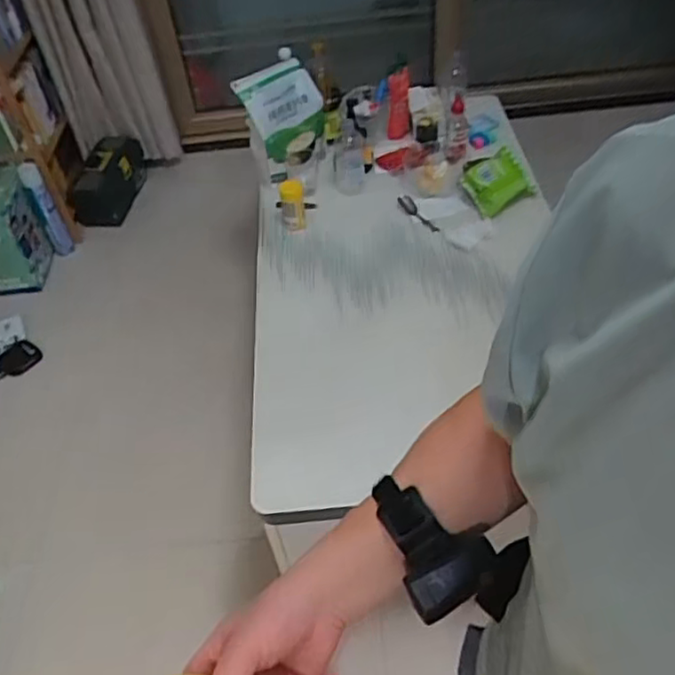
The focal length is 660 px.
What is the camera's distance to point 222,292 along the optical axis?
1893 mm

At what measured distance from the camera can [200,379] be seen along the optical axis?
1.975m

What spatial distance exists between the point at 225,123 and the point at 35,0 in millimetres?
621

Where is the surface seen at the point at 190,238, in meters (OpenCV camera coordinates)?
(-0.410, -0.276, 1.851)

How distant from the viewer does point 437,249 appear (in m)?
1.364

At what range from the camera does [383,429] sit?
1325 mm

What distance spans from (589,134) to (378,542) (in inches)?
66.75

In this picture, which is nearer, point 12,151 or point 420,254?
point 420,254

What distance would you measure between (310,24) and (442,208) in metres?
0.476

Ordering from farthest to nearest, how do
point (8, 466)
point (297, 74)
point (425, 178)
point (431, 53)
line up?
point (8, 466)
point (431, 53)
point (425, 178)
point (297, 74)

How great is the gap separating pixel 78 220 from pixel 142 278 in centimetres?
23.4

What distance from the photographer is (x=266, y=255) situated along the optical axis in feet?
4.380

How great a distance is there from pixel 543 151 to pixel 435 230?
27.72 inches

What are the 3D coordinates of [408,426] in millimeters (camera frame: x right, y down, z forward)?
(142, 179, 1335)

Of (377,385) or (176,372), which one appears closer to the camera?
(377,385)

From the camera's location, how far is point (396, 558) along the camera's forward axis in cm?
50.5

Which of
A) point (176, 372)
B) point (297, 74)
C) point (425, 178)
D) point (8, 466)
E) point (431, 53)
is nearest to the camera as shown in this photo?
point (297, 74)

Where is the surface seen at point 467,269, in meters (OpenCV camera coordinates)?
(0.266, -0.139, 1.357)

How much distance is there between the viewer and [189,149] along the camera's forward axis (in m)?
1.696

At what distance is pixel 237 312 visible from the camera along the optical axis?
1930mm

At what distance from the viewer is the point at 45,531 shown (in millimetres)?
1719

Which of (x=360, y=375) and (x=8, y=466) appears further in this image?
(x=8, y=466)

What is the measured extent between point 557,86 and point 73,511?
1710mm
